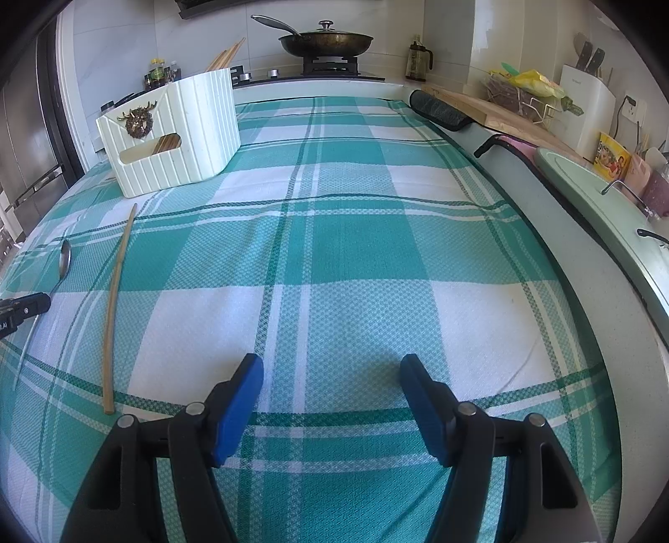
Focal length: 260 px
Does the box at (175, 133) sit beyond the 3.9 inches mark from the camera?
Yes.

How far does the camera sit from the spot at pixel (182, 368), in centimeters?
About 11.8 centimeters.

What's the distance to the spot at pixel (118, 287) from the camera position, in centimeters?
About 15.3 centimeters.

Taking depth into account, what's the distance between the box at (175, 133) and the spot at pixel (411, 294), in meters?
About 0.273 meters.

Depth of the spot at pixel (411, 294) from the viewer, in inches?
About 5.8 inches.

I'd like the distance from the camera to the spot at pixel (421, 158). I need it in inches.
About 10.8 inches.

